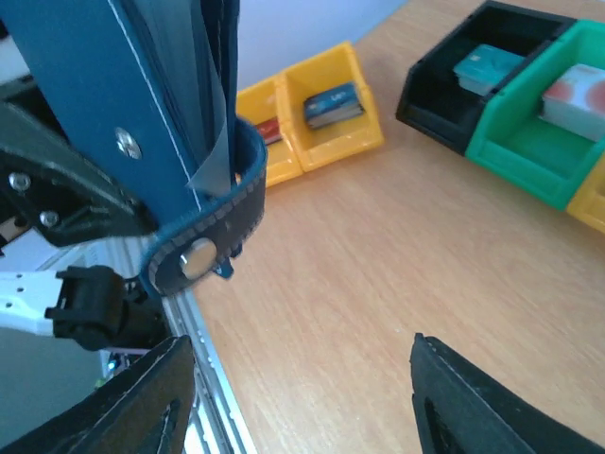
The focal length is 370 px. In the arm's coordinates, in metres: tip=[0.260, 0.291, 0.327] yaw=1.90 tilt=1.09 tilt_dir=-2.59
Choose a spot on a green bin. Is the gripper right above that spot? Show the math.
Green bin: pixel (515, 156)
Spot straight below the gripper: (436, 440)
Error right in the image ≈ 0.135 m
Error up in the image ≈ 0.254 m
Image right, in the arm's axes = (cos(yaw), sin(yaw)) = (cos(1.90), sin(1.90)) = (-0.323, 0.946)
Image up, in the arm's axes = (-sin(yaw), cos(yaw)) = (-0.946, -0.323)
Move = error right × image right + error up × image up = 0.135 × (-0.323, 0.946) + 0.254 × (-0.946, -0.323) = (-0.284, 0.046) m
New position = tip + move = (0.260, 0.291) + (-0.284, 0.046) = (-0.024, 0.337) m
Distance to move = √((-0.284)² + 0.046²) = 0.288 m
Lined up (within 0.02 m)? 0.288 ≥ 0.02, so no
